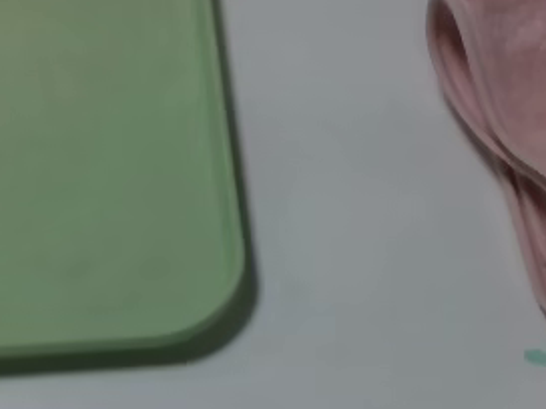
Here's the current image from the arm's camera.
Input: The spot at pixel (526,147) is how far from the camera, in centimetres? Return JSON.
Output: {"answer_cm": 44.0}
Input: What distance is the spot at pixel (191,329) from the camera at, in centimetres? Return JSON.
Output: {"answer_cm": 40.8}
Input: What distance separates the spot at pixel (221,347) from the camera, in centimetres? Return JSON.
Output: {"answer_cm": 41.6}
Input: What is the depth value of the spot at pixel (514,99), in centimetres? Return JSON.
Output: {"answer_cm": 46.0}
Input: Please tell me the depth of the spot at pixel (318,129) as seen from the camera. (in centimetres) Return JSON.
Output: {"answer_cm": 48.1}
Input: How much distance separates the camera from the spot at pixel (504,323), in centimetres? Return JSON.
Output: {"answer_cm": 43.0}
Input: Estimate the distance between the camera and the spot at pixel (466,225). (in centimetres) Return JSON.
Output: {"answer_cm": 45.6}
